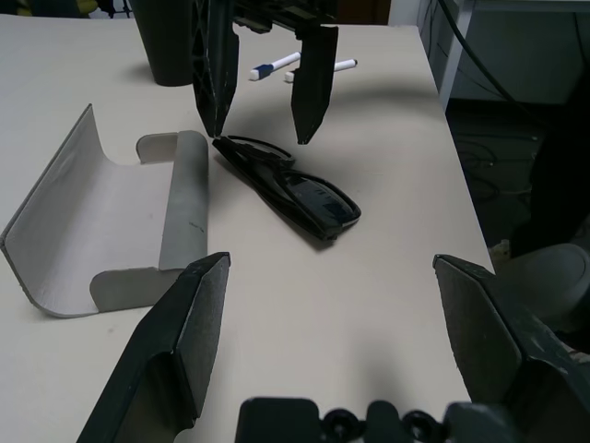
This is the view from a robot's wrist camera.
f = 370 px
1. The sunglasses at 289,188 closer than 0.4 m to the lens? Yes or no?
yes
2. Camera-to-open case at 120,222 range? Give it in m.
0.243
3. Estimate depth: point 212,60. Give it in m.
0.181
4. Who is nearer to the camera, point 147,153 or point 285,308?
point 285,308
5. Tell me the distance from the viewpoint to point 217,149. Give it in m.
0.318
6. Distance from the open case at 120,222 to the sunglasses at 289,188? Give it in m.
0.118
7. Estimate the distance from the camera to point 249,312. Give it in m.
0.187
8. Could you figure out which of point 135,414 and point 570,53 is farther away?
point 570,53
